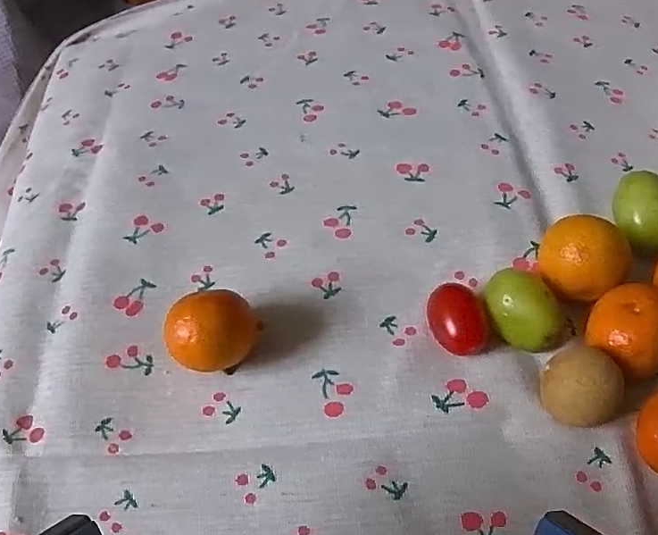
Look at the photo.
Question: What's the distance to the point at column 555, row 238 from the camera position? Roughly is fine.
Answer: approx. 224mm

Question: What's the distance to the point at column 117, row 179 from the camera position? Roughly is fine.
Answer: approx. 299mm

Question: What's the distance to the point at column 465, row 532 from the camera position? Roughly is fine.
Answer: approx. 187mm

Question: What's the distance to the point at column 602, row 4 from the camera position? Roughly is fine.
Answer: approx. 370mm

